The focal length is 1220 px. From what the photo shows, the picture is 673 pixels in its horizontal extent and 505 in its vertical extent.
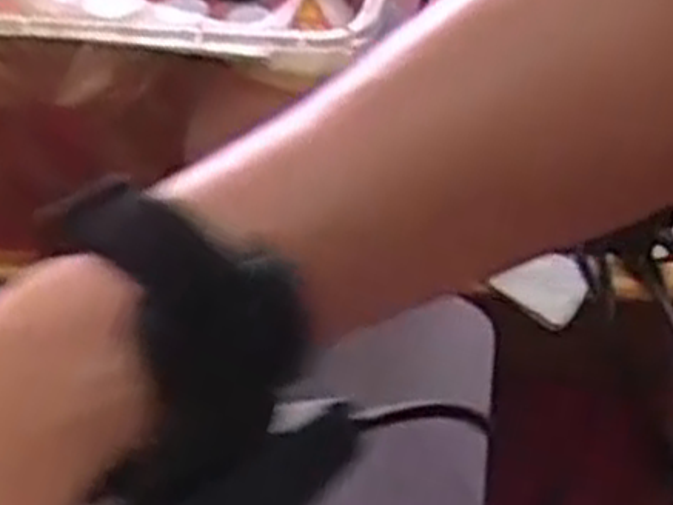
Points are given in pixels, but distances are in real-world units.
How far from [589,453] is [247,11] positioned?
0.911 feet

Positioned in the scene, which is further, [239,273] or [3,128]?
[3,128]

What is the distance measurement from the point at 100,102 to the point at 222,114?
6.2 centimetres

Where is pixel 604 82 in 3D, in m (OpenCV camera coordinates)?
(0.069, -0.044, 0.312)

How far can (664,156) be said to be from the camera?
1.056 feet

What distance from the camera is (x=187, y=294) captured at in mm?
246

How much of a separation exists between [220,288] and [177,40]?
11.99 inches

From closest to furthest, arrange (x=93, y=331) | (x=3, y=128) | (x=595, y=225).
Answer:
(x=93, y=331) → (x=595, y=225) → (x=3, y=128)

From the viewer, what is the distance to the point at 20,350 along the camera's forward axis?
0.767 ft

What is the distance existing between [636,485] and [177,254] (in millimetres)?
439

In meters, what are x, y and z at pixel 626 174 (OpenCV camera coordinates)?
(0.079, -0.021, 0.326)

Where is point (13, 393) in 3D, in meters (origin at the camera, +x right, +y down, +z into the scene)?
(-0.060, 0.026, 0.232)

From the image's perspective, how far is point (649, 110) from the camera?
31.6cm

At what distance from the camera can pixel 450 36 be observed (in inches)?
11.18

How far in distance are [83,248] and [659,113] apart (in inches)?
6.08

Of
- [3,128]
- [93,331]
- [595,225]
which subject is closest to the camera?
[93,331]

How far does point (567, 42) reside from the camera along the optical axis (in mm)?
306

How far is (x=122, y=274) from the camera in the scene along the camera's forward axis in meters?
0.243

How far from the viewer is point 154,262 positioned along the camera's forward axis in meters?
0.247

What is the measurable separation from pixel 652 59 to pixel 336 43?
0.230 meters

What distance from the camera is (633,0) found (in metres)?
0.306
